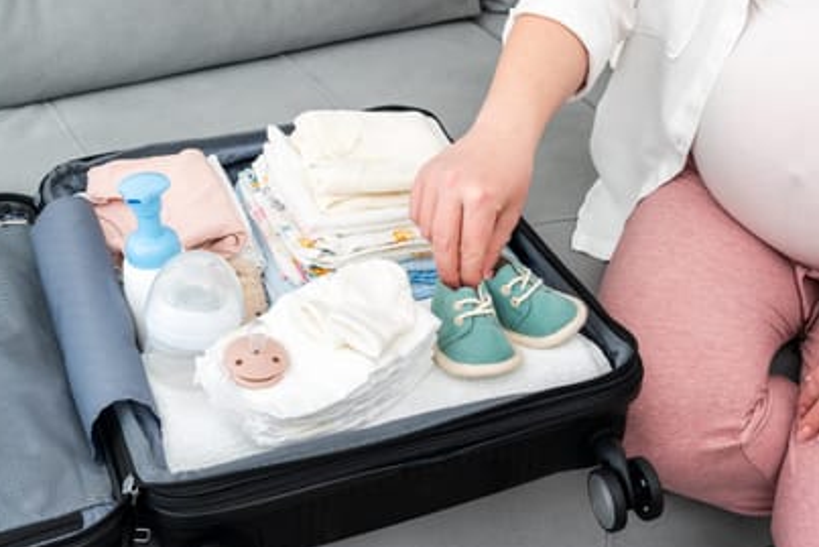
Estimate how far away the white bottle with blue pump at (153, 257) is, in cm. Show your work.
Edges: (137, 172), (142, 348)
Actual size parallel to the image plane ≈ 14.2 cm
Apparent size = √((142 - 137)² + (348 - 172)²) = 176 px
Focal length ≈ 980 px
Depth = focal length · actual size / apparent size = 980 · 14.2 / 176 = 79.1 cm
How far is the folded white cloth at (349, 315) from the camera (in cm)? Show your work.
Edges: (300, 309), (418, 309)
Actual size parallel to the image plane ≈ 9.1 cm
Apparent size = 418 - 300 = 118 px
Depth = focal length · actual size / apparent size = 980 · 9.1 / 118 = 75.6 cm
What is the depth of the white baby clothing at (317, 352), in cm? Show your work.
Edges: (216, 407), (406, 275)
Actual size parallel to the image plane ≈ 17.0 cm
Apparent size = √((406 - 216)² + (407 - 275)²) = 231 px
Depth = focal length · actual size / apparent size = 980 · 17.0 / 231 = 72.1 cm
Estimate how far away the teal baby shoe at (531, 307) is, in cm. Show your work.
Edges: (486, 281), (573, 337)
Actual size parallel to the image plane ≈ 8.6 cm
Apparent size = √((573 - 486)² + (337 - 281)²) = 103 px
Depth = focal length · actual size / apparent size = 980 · 8.6 / 103 = 81.8 cm
